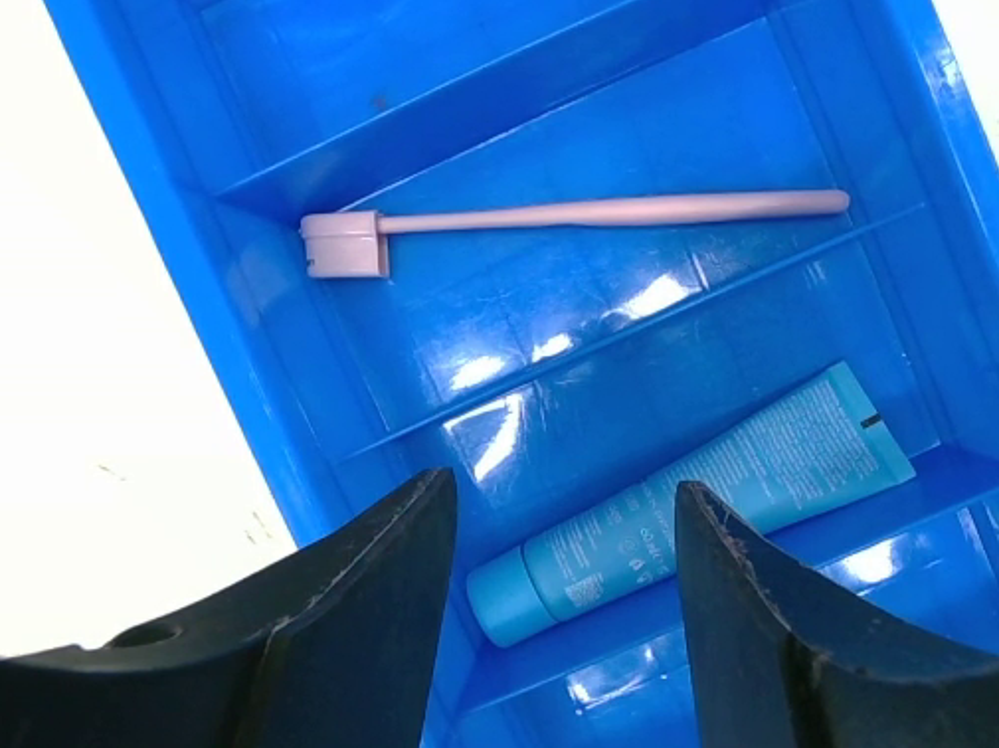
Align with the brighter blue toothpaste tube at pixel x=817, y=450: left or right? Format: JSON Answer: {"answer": "right"}
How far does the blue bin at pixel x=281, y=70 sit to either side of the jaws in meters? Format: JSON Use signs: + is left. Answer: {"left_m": 0.104}
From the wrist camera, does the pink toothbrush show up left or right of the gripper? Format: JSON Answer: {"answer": "left"}
